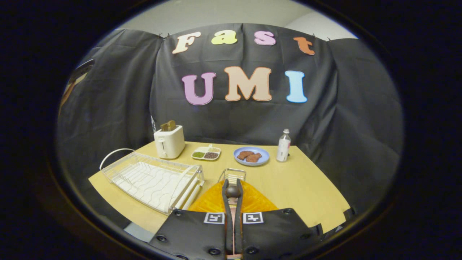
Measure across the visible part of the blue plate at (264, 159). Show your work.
Actual size ≈ 20.0 cm
Opposite edges: (234, 156), (269, 156)
Size in pixels = 269 − 234 = 35 px
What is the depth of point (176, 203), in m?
0.224
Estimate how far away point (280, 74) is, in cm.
76.4
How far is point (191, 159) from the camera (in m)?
0.628
